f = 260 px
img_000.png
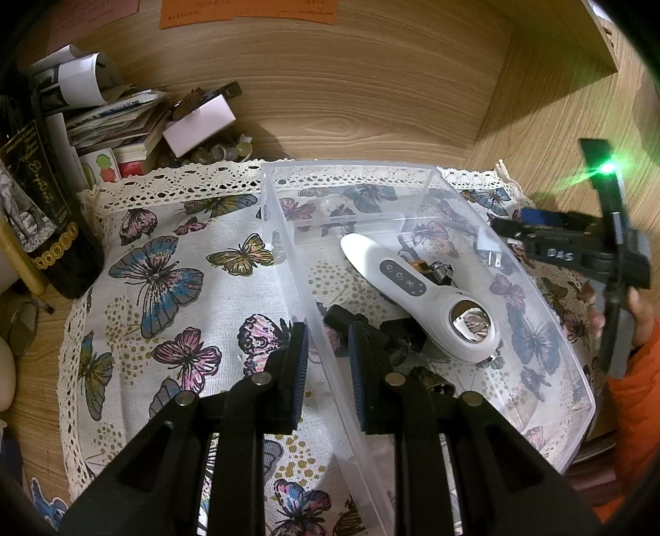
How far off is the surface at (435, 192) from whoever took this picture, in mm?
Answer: approx. 220 millimetres
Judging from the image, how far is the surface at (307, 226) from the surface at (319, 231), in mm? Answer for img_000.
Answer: approx. 13 millimetres
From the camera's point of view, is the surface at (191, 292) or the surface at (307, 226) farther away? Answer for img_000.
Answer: the surface at (307, 226)
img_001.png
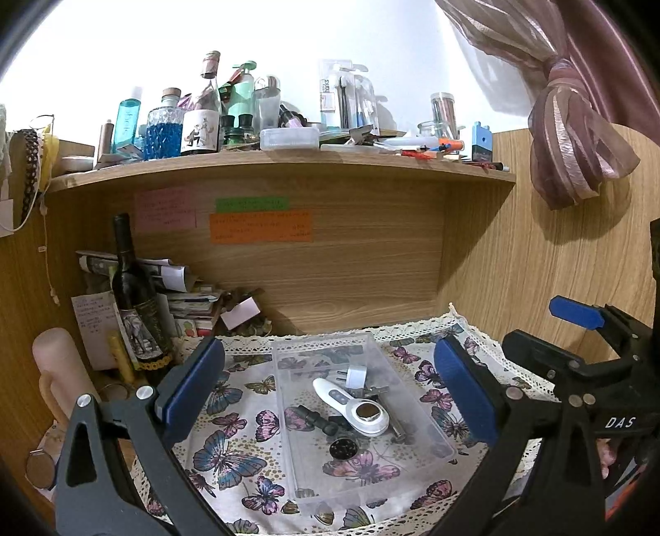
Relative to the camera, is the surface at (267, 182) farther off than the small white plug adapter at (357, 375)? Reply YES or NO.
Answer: YES
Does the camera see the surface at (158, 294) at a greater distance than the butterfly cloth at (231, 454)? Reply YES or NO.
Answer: YES
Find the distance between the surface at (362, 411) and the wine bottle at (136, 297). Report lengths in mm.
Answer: approx. 347 millimetres
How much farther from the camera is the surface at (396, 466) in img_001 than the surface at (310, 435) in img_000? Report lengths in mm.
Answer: 101 millimetres
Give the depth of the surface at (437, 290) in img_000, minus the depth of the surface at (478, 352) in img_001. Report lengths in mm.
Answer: -271 millimetres
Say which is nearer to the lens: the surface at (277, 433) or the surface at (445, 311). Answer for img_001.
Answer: the surface at (277, 433)
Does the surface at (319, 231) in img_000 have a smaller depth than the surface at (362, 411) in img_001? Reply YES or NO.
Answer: YES
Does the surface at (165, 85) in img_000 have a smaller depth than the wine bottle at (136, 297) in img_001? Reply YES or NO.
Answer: YES
